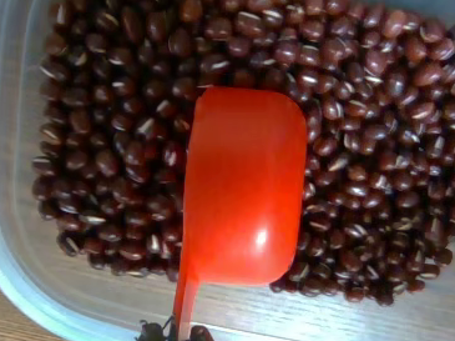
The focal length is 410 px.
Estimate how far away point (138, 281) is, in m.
0.19
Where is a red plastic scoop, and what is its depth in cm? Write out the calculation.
Position in the image: (244, 166)
Endpoints: (185, 212), (298, 222)
Size in pixels = sqrt((298 - 185)^2 + (222 - 212)^2) = 113 px
True size ≈ 3.7 cm
Distance from the camera = focal length * true size / size in pixels = 410 * 3.7 / 113 = 13.4 cm
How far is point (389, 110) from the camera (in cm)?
15.2
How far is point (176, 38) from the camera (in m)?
0.15
